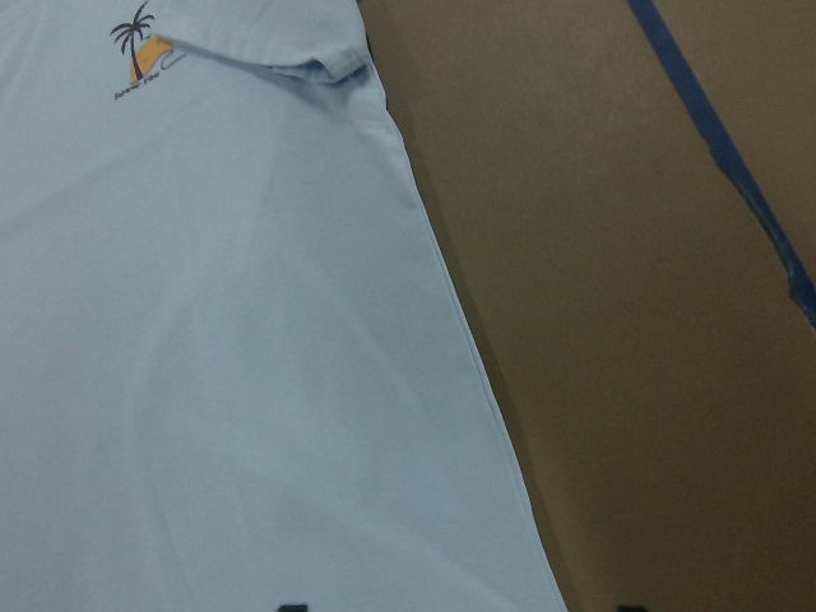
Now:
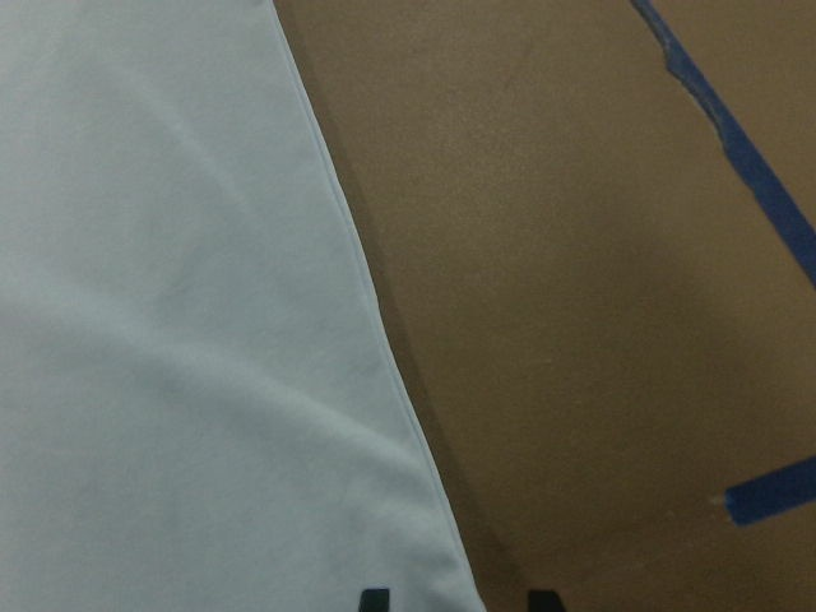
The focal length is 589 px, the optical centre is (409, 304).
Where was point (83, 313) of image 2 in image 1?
[304, 488]
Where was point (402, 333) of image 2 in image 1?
[550, 534]
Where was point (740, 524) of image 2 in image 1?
out of view
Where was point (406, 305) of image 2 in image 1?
[552, 509]
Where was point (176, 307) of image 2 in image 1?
[372, 491]
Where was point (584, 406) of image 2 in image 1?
out of view
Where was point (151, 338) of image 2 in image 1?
[356, 515]
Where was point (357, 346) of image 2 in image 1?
[515, 541]
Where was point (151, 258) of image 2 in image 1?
[348, 445]
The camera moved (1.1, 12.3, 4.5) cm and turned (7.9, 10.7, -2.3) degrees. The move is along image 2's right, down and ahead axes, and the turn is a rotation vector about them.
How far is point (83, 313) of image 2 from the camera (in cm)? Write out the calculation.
Same point in image 1: (304, 488)
Lens distortion: small
Corrected for the turn = (304, 488) rotated by (-7.9, -10.7, 2.3) degrees = (165, 588)
Disparity in y = 588 - 313 = 275 px
Pixels from centre = 588 - 304 = 284 px
Depth = (focal length * move down - pixels from centre * move ahead) / disparity = (589 * 12.3 - 284 * 4.5) / 275 = (7244.7 - 1278) / 275 = 5966.7 / 275 = 21.7 cm
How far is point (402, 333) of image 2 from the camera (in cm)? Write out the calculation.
Same point in image 1: (550, 534)
Lens distortion: small
Corrected for the turn = (550, 534) rotated by (-7.9, -10.7, 2.3) degrees = (431, 630)
Disparity in y = 630 - 333 = 297 px
Pixels from centre = 630 - 304 = 326 px
Depth = (focal length * move down - pixels from centre * move ahead) / disparity = (589 * 12.3 - 326 * 4.5) / 297 = (7244.7 - 1467) / 297 = 5777.7 / 297 = 19.5 cm
